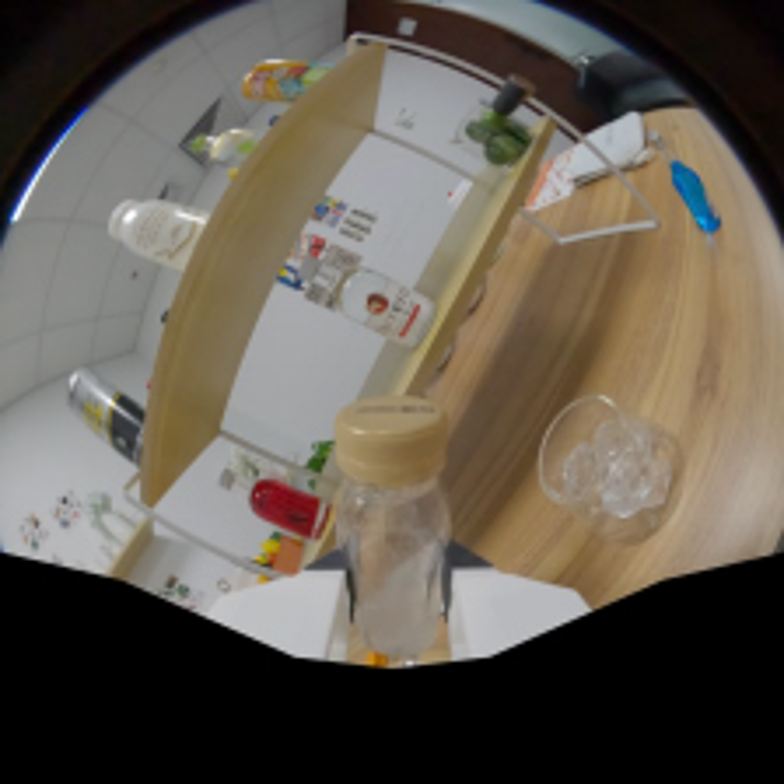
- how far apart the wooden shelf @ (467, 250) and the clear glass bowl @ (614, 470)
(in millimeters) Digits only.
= 175
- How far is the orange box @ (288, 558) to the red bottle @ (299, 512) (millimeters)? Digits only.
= 554
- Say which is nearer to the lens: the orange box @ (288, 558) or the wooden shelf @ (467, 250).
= wooden shelf
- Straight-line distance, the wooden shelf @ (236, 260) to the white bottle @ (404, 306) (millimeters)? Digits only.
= 146
